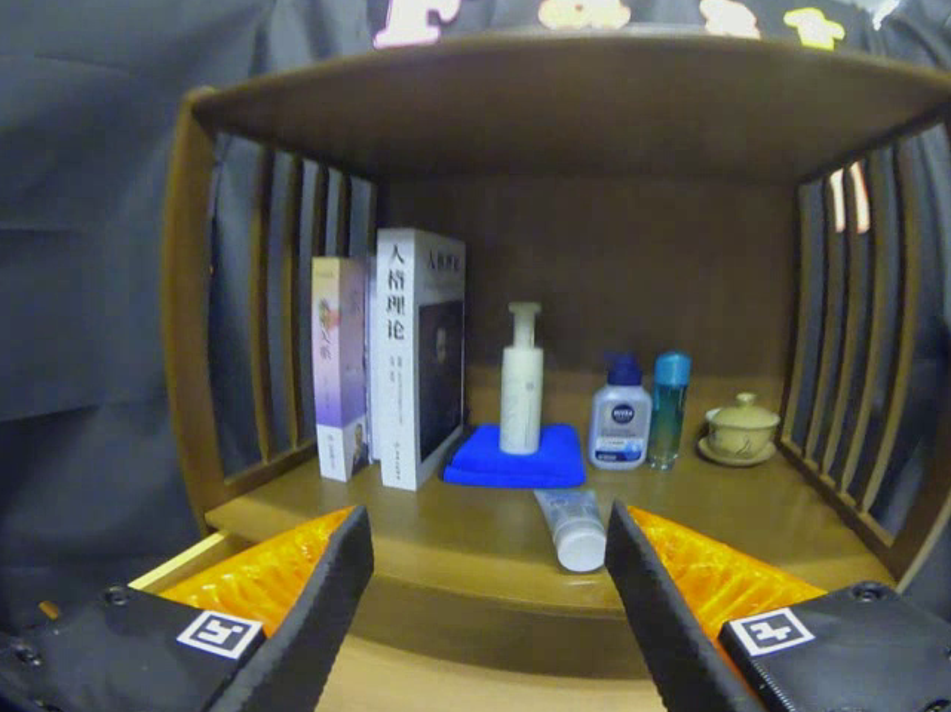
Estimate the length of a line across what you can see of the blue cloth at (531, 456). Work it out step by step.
Physical size: about 13.4 cm
Endpoints: (453, 456), (582, 456)
Size in pixels = 582 - 453 = 129 px
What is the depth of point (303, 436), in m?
0.481
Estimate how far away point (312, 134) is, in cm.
39.8
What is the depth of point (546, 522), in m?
0.372
